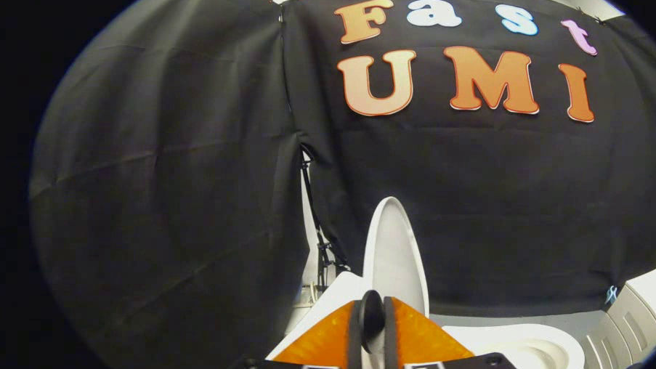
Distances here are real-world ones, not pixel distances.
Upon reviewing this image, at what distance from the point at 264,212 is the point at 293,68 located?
0.825 m

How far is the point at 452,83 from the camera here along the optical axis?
0.821 meters

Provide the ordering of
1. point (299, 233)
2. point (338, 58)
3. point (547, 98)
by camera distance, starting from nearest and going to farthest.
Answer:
point (547, 98) → point (338, 58) → point (299, 233)

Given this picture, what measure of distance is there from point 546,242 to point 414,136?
3.251 feet

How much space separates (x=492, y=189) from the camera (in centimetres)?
89.9

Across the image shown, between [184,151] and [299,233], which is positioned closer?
[184,151]

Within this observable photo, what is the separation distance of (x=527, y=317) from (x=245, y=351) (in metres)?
1.918

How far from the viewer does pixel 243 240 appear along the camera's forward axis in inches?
37.99

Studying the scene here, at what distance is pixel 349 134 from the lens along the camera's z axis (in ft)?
3.854

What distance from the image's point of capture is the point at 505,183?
33.57 inches

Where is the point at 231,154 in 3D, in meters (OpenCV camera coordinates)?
(-0.385, -0.139, 0.862)

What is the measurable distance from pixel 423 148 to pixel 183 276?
3.847 feet

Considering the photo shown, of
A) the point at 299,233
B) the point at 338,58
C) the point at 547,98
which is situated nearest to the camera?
the point at 547,98

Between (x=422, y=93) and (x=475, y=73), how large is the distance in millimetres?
276

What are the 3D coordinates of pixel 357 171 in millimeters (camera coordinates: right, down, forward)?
(152, -78, 1233)

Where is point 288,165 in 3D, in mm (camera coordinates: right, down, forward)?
(-209, -112, 1222)

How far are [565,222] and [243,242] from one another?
5.280 feet

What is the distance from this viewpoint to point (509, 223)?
2.940 ft

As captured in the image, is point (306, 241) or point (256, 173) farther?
point (306, 241)

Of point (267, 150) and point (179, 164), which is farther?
point (267, 150)

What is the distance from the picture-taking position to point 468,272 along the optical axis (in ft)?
3.608

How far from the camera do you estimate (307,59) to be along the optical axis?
3.381 feet

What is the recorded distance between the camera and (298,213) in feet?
4.524
